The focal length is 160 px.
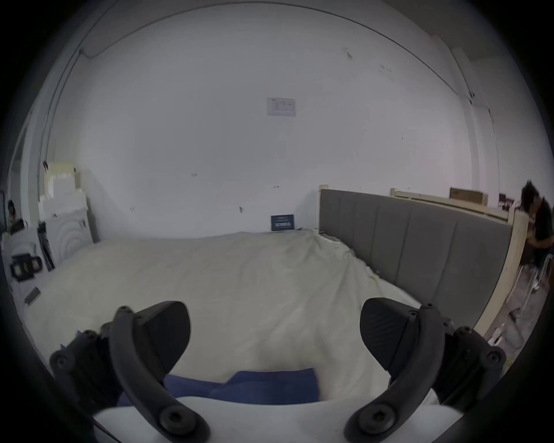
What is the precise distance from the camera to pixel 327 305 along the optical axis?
0.428m

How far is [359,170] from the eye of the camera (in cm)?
125.7

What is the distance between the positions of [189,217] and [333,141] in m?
1.278

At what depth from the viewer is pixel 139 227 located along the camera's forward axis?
107.5cm

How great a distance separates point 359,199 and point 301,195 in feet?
1.977

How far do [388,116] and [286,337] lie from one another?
194.6cm

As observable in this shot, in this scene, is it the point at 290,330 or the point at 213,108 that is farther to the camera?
the point at 213,108

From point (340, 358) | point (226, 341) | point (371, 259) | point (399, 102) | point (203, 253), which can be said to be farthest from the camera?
point (399, 102)

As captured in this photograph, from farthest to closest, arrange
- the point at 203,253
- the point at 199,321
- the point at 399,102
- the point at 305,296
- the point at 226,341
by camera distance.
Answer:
the point at 399,102 → the point at 203,253 → the point at 305,296 → the point at 199,321 → the point at 226,341

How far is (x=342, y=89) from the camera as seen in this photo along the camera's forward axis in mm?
1069

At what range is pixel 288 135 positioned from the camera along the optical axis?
1.115 metres

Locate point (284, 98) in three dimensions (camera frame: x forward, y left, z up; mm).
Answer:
(1036, -54, 954)

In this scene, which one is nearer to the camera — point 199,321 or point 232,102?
point 199,321

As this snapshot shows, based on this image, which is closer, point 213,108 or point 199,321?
point 199,321

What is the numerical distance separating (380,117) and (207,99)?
1551mm

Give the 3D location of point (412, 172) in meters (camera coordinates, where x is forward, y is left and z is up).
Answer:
(1.363, -1.497, 0.545)

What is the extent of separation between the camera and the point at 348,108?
111.7cm

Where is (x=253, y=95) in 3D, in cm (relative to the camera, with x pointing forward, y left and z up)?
(99.5, 18.1, 96.0)

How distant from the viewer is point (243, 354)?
11.36 inches

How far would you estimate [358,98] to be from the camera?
1105 millimetres

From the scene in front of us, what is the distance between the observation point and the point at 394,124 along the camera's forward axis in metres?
1.210

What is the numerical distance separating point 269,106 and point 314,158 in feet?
1.733

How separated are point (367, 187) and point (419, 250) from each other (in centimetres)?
110.7
